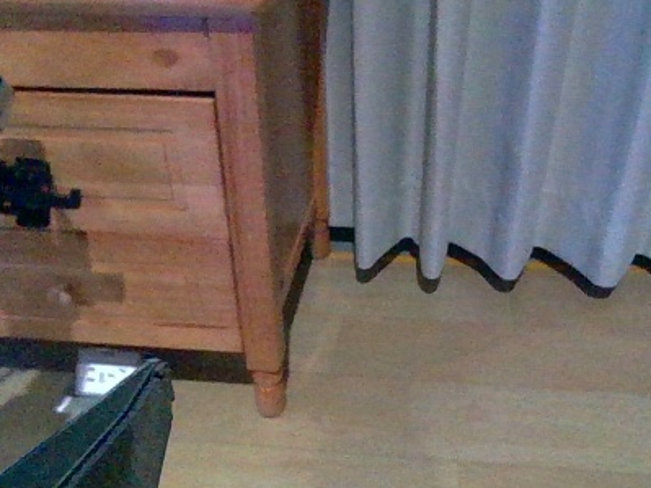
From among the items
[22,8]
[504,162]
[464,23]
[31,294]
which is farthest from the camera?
[504,162]

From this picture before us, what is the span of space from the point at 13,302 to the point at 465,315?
59.6cm

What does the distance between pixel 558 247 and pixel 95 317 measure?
673mm

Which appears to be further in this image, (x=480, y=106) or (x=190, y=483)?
(x=480, y=106)

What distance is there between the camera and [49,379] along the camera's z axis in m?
0.877

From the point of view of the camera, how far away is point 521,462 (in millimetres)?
730

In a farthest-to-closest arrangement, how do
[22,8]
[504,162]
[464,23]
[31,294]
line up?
1. [504,162]
2. [464,23]
3. [31,294]
4. [22,8]

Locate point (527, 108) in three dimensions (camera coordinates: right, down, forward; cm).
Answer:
(26.6, -17.8, 83.3)

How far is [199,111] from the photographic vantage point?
56.7 centimetres

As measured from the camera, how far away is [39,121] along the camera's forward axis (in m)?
0.591

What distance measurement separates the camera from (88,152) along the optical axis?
601 mm

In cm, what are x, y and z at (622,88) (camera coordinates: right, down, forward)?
(38.7, -20.2, 81.3)

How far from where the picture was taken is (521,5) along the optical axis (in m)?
0.808

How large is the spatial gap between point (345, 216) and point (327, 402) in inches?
13.72

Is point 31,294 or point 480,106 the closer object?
point 31,294

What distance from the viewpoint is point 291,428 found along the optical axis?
0.789 metres

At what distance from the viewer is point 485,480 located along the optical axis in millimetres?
711

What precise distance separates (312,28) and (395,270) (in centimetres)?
42.0

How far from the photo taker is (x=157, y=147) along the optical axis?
590 mm

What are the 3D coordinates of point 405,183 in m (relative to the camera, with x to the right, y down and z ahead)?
(0.124, -0.093, 0.992)

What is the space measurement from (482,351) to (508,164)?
10.56 inches

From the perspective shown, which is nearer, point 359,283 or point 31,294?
point 31,294

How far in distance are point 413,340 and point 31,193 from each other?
57.5 cm
